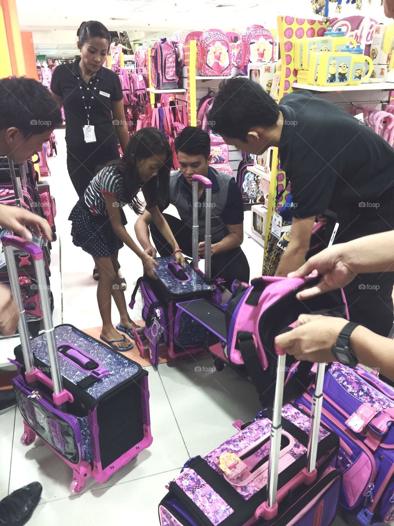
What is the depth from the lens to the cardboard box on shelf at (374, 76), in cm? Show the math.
Edges: (363, 72), (387, 72)
Real size parallel to the image plane ≈ 18.1 cm
Size in the image = 387 - 363 = 24 px
Focal length ≈ 430 px
Distance from the camera = focal length · real size / size in the image = 430 · 18.1 / 24 = 324.3 cm
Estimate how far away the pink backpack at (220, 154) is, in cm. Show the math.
Edges: (219, 142), (219, 163)
Real size parallel to the image plane ≈ 23.7 cm
Size in the image = 163 - 142 = 21 px
Distance from the camera = focal length · real size / size in the image = 430 · 23.7 / 21 = 485.3 cm
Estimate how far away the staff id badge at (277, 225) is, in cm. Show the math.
Edges: (277, 213), (275, 237)
Real size parallel to the image plane ≈ 19.5 cm
Size in the image = √((277 - 275)² + (237 - 213)²) = 24 px
Distance from the camera = focal length · real size / size in the image = 430 · 19.5 / 24 = 349.4 cm
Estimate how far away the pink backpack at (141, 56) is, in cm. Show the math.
Edges: (141, 46), (140, 67)
Real size parallel to the image plane ≈ 38.7 cm
Size in the image = √((141 - 140)² + (67 - 46)²) = 21 px
Distance from the camera = focal length · real size / size in the image = 430 · 38.7 / 21 = 792.4 cm
